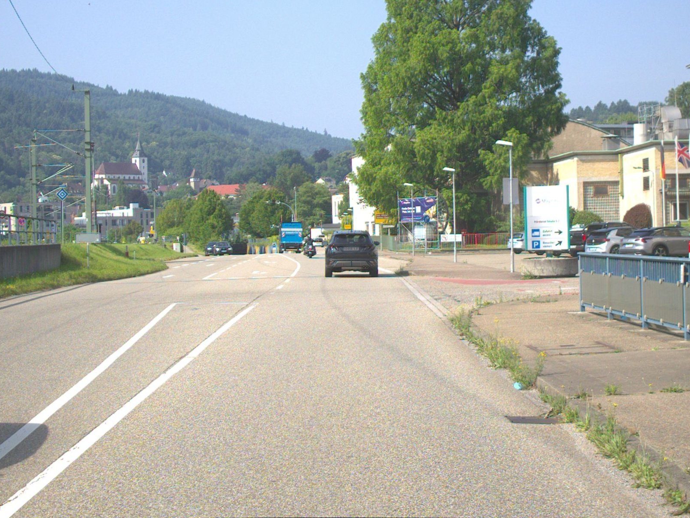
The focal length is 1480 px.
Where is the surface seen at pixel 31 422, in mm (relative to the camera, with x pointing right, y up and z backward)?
(-2612, -1351, -12284)

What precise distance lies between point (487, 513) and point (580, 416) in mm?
3891

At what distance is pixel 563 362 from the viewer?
55.7ft

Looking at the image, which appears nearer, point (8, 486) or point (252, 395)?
point (8, 486)

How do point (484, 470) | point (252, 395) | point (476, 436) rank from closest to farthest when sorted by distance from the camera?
point (484, 470)
point (476, 436)
point (252, 395)

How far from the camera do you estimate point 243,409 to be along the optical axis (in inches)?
524

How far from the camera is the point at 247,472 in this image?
32.5ft

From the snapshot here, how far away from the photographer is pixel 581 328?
2235 centimetres

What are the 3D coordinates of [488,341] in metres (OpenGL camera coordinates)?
(2.01, -1.14, -20.61)

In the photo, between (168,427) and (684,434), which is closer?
(684,434)

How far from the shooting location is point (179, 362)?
17892 millimetres

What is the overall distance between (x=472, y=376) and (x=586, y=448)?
18.9 feet

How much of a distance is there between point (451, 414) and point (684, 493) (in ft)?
15.4

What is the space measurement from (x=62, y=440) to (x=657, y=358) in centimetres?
804

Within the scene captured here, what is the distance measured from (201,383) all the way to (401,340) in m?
7.01

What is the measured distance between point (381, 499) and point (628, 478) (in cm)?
177

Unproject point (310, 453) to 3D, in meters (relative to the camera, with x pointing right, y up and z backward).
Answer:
(-0.25, -1.40, -10.72)

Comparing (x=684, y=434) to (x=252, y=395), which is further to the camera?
(x=252, y=395)

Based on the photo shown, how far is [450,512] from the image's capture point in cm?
846

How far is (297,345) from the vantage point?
68.2 ft

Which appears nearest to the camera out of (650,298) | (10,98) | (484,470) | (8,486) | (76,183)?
(8,486)

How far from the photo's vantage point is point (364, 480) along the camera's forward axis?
31.2 feet

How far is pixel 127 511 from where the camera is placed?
8.43 m
